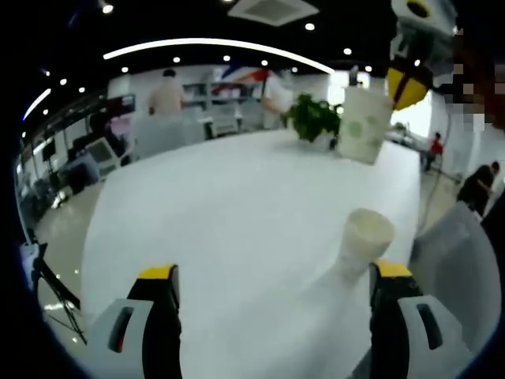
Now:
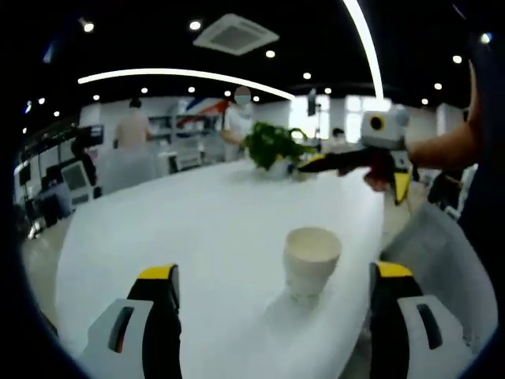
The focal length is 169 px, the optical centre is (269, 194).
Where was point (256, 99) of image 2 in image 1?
[295, 69]
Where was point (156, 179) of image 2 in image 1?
[191, 146]
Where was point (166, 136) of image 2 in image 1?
[201, 102]
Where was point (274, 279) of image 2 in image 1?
[321, 254]
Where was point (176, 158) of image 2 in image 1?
[211, 124]
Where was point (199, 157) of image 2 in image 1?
[235, 124]
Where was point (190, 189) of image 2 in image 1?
[232, 156]
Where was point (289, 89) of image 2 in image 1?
[330, 63]
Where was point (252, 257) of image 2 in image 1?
[300, 229]
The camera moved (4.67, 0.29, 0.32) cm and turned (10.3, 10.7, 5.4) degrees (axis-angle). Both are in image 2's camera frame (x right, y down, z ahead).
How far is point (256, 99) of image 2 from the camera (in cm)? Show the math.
Match in image 1: (295, 69)
Lens distortion: too large to triangulate
Depth by eye ~ 612.3 cm
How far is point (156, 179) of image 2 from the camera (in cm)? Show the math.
Match in image 1: (191, 146)
Lens distortion: too large to triangulate
Depth by eye ~ 92.6 cm
